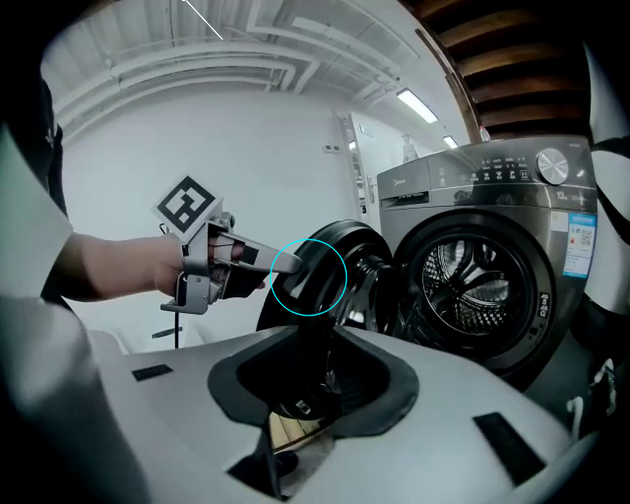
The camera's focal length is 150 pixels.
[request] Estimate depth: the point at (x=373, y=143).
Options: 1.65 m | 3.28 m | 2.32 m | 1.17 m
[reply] 1.65 m
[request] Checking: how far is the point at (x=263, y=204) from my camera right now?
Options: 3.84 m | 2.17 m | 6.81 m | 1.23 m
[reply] 1.23 m
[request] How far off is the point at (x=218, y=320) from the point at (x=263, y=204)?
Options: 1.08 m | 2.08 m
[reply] 1.08 m
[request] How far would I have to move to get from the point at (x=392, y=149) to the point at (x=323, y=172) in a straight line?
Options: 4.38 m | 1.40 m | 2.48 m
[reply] 1.40 m
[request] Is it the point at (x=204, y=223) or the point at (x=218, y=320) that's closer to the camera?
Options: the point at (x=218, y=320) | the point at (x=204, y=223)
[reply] the point at (x=204, y=223)
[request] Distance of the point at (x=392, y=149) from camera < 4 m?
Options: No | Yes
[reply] Yes
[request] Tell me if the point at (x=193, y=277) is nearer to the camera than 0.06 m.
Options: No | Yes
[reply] No
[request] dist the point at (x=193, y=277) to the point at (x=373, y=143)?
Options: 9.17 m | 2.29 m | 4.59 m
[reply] 2.29 m
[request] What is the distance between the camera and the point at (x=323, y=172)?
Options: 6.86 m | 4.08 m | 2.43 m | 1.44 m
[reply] 1.44 m
